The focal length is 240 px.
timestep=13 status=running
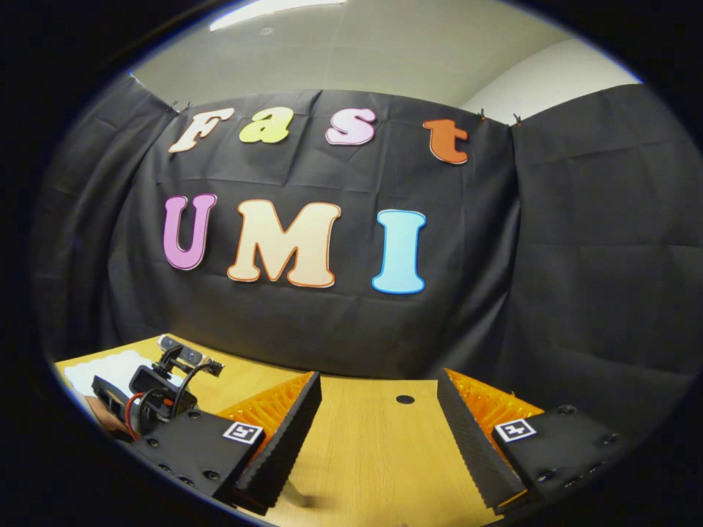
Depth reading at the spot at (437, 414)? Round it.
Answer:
0.46 m
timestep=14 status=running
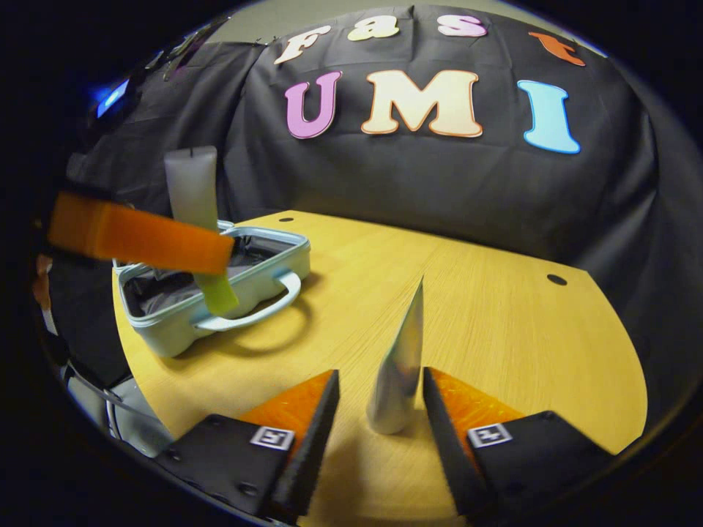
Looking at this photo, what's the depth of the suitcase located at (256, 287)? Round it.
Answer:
0.30 m
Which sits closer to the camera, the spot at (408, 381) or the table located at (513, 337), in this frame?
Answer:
the spot at (408, 381)
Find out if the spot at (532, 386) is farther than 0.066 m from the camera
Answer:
yes
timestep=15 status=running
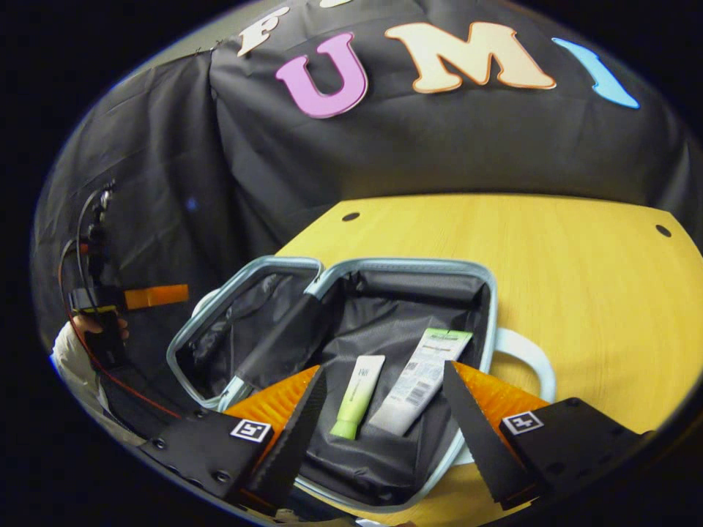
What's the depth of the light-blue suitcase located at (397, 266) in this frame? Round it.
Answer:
0.30 m
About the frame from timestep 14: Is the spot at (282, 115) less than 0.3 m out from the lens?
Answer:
no
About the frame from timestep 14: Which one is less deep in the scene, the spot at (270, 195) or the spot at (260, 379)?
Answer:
the spot at (260, 379)
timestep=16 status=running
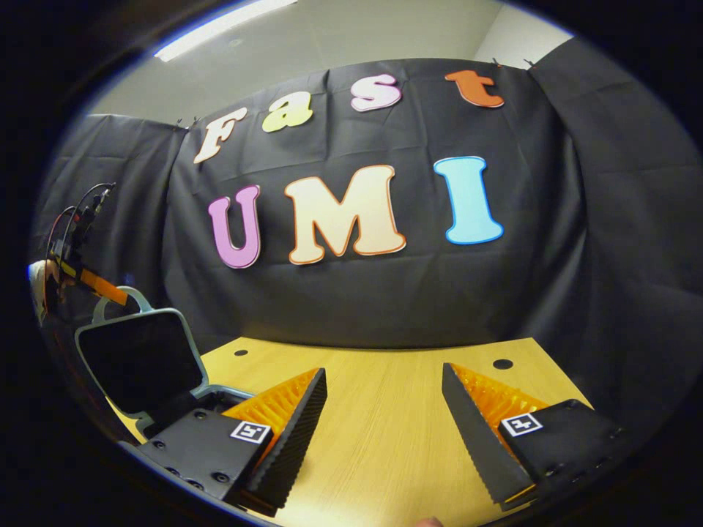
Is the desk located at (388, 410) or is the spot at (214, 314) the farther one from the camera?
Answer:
the spot at (214, 314)
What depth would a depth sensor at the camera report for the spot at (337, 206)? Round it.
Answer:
0.68 m
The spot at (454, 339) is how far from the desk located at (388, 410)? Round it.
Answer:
0.36 m
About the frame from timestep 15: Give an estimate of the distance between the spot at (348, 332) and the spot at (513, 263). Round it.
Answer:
0.29 m
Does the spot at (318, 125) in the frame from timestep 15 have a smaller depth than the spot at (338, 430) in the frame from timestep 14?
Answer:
no
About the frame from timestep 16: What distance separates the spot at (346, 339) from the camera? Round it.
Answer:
0.71 m
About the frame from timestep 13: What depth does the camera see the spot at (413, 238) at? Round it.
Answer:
0.73 m
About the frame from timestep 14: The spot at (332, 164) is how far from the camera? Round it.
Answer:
0.72 m
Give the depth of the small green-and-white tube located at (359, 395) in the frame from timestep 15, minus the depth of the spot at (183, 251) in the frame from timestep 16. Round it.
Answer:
-0.60 m
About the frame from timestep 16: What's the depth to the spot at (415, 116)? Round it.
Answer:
0.62 m
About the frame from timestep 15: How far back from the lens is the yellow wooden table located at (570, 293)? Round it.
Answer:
0.22 m
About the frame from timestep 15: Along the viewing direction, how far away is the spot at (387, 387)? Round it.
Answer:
0.24 m
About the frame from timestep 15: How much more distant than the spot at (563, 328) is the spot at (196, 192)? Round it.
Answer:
0.42 m
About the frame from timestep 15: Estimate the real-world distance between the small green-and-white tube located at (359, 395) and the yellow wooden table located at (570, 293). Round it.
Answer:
0.33 m
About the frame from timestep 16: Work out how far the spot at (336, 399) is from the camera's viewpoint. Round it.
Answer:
0.43 m
